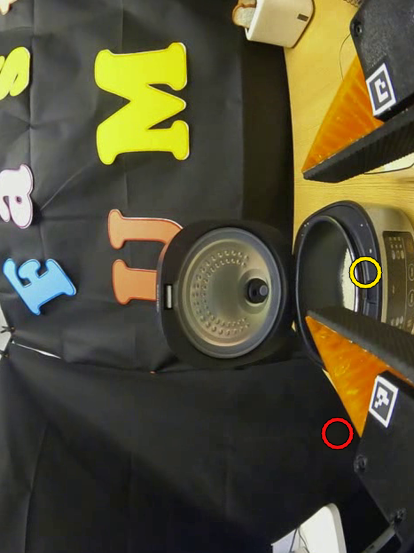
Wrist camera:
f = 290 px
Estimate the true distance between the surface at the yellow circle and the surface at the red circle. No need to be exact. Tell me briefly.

833mm or so.

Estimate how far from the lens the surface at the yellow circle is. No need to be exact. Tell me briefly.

Its depth is about 249mm.

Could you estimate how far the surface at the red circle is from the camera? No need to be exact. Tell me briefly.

770mm.

